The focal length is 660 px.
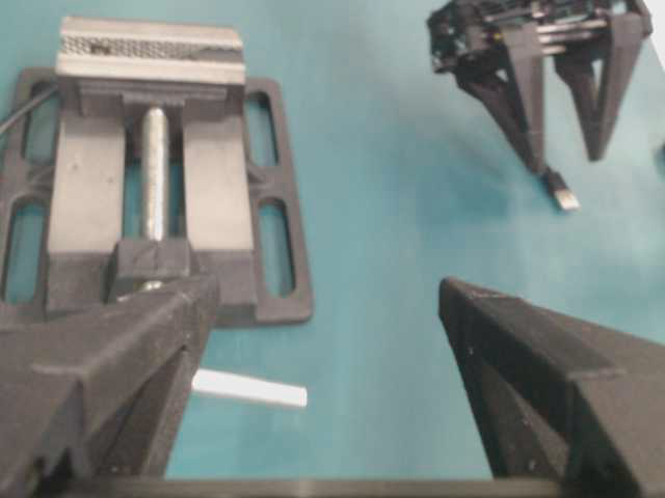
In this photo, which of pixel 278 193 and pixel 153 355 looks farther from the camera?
pixel 278 193

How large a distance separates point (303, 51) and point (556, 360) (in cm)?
42.9

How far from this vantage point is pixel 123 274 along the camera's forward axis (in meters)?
0.287

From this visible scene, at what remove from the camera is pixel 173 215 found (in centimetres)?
36.7

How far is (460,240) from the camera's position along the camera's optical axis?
40.6cm

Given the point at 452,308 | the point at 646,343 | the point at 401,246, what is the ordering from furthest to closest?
the point at 401,246, the point at 452,308, the point at 646,343

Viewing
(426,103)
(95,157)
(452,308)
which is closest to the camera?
(452,308)

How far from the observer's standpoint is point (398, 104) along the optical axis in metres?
0.475

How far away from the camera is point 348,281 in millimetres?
371

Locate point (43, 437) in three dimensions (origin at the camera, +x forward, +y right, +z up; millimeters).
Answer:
(90, -38, -26)

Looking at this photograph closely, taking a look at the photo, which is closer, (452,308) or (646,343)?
(646,343)

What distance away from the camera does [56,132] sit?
0.398 meters

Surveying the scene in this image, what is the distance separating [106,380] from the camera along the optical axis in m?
0.101

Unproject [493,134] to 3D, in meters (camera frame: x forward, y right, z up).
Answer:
(0.473, 0.123, 0.079)

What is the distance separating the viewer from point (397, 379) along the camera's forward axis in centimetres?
34.0

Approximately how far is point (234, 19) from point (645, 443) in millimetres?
472

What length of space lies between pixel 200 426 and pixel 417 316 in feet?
0.433

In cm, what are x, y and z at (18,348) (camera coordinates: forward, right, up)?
(10.1, -4.6, -1.6)

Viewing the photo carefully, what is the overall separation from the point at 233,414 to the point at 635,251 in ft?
0.924

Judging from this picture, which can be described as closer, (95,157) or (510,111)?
(95,157)

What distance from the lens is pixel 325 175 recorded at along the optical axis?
16.48 inches

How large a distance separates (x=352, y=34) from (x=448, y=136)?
0.122 meters

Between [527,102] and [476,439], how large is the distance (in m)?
0.193
